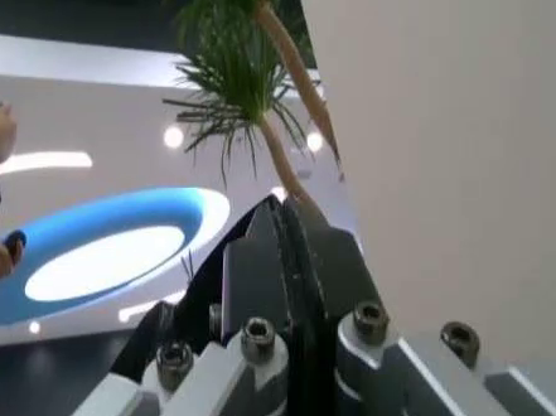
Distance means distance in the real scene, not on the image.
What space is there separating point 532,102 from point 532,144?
0.126ft

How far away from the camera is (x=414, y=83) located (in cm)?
70.6

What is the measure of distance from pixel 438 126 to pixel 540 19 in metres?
0.17

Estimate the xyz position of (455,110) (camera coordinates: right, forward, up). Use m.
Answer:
(0.258, 0.638, 0.107)

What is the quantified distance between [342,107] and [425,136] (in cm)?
22.2

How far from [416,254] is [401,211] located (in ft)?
0.20

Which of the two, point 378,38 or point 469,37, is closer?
point 469,37

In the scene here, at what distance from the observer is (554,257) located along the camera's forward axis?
52.2 centimetres

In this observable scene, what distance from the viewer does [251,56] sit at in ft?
5.45

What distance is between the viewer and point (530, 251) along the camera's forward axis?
54.6 centimetres

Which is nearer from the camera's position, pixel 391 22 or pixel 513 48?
pixel 513 48

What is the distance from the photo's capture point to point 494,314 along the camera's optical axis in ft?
1.92

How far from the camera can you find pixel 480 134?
23.71 inches

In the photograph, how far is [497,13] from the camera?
579 mm

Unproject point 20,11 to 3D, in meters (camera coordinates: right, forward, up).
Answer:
(-2.107, 3.150, 1.208)

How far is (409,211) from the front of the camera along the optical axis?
28.19 inches

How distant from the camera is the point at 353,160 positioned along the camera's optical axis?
0.84 metres

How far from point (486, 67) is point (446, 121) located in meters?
0.08

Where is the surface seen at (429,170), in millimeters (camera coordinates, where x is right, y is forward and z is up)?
(235, 679, 44)

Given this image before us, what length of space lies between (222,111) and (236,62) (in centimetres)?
25.0

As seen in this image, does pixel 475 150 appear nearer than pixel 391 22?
Yes
